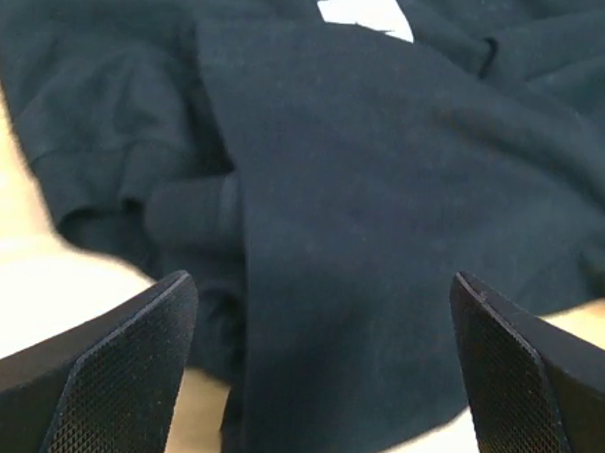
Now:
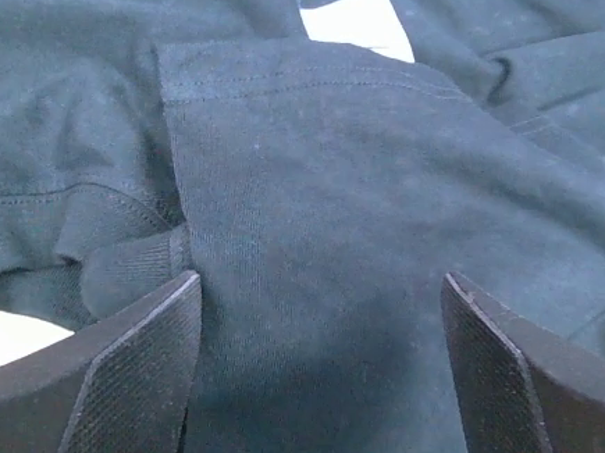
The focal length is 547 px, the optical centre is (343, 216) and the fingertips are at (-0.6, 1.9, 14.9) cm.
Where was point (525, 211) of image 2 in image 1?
[511, 160]
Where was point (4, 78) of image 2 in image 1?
[73, 55]
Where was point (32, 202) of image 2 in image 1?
[98, 157]
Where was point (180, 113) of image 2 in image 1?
[215, 76]
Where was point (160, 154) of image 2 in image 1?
[202, 117]
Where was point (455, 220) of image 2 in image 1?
[453, 167]
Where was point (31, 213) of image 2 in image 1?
[97, 166]
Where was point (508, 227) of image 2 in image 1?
[497, 172]
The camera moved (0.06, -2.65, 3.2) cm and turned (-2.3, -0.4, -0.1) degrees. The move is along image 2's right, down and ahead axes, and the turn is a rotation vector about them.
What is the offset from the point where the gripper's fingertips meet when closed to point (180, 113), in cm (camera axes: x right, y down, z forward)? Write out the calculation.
In image 1: (215, 76)
Lens distortion: small
Corrected for the turn = (215, 76) rotated by (2.3, 0.4, 0.1) degrees = (218, 52)
Parallax in y = 52 - 113 = -61 px
Pixels from centre = 52 - 216 = -164 px
Depth = (focal length * move down - pixels from centre * move ahead) / parallax = (547 * (-2.65) - (-164) * 3.2) / (-61) = (-1449.55 - (-524.8)) / (-61) = -924.75 / (-61) = 15.2 cm
Right of the camera = (x - centre x) * depth / focal length = (180 - 343) * 15.2 / 547 = -4.5 cm
Down from the camera = (y - centre y) * depth / focal length = (113 - 216) * 15.2 / 547 = -2.9 cm
Offset = (right, down, depth) - fingertips = (-4.5, -2.9, 15.2) - (-0.6, 1.9, 14.9) = (-3.9, -4.8, 0.3) cm
Between the fingers? no
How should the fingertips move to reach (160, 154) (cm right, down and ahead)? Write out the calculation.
In image 1: (202, 117)
Lens distortion: small
Corrected for the turn = (202, 117) rotated by (2.3, 0.4, 0.1) degrees = (205, 94)
Parallax in y = 94 - 154 = -60 px
Pixels from centre = 94 - 216 = -122 px
Depth = (focal length * move down - pixels from centre * move ahead) / parallax = (547 * (-2.65) - (-122) * 3.2) / (-60) = (-1449.55 - (-390.4)) / (-60) = -1059.15 / (-60) = 17.7 cm
Right of the camera = (x - centre x) * depth / focal length = (160 - 343) * 17.7 / 547 = -5.9 cm
Down from the camera = (y - centre y) * depth / focal length = (154 - 216) * 17.7 / 547 = -2.0 cm
Offset = (right, down, depth) - fingertips = (-5.9, -2.0, 17.7) - (-0.6, 1.9, 14.9) = (-5.3, -3.9, 2.8) cm
Between the fingers? no
